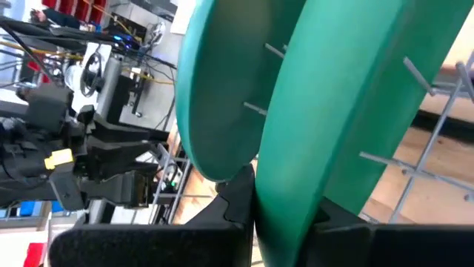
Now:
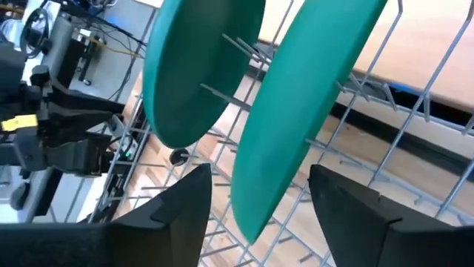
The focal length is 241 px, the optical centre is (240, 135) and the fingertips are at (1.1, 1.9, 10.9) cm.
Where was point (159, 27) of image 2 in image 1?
[189, 40]
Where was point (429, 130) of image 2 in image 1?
out of view
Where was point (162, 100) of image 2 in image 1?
[199, 125]
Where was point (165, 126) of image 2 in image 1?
[204, 155]
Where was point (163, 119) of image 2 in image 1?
[201, 148]
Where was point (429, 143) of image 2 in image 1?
out of view
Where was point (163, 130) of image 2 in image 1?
[201, 159]
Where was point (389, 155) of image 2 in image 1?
out of view
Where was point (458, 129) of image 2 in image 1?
out of view
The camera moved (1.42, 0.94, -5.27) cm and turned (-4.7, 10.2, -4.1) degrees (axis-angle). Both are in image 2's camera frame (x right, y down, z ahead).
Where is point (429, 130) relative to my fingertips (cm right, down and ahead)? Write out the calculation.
Match in image 1: out of view, so can't triangulate
Depth ≈ 27.0 cm
Right of the camera ≈ 21.5 cm
Down from the camera ≈ -0.5 cm
From the fingertips = (right, down, depth) − fingertips = (21.5, -0.5, 27.0) − (1.1, 1.9, 10.9) = (20.4, -2.4, 16.1) cm
Between the fingers? no
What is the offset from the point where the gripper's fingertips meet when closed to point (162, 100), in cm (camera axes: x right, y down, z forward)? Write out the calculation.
Match in image 1: (199, 125)
Lens distortion: small
Without the rotation = (199, 125) rotated by (4.7, -10.2, 4.1) degrees = (154, 99)
Disparity in x = 154 − 162 = -8 px, too small to triangulate
Depth ≈ 23.0 cm
Right of the camera = (x − centre x) × depth / focal length = (162 − 240) × 23.0 / 241 = -7.4 cm
Down from the camera = (y − centre y) × depth / focal length = (100 − 135) × 23.0 / 241 = -3.3 cm
From the fingertips = (right, down, depth) − fingertips = (-7.4, -3.3, 23.0) − (1.1, 1.9, 10.9) = (-8.5, -5.2, 12.1) cm
Between the fingers? no
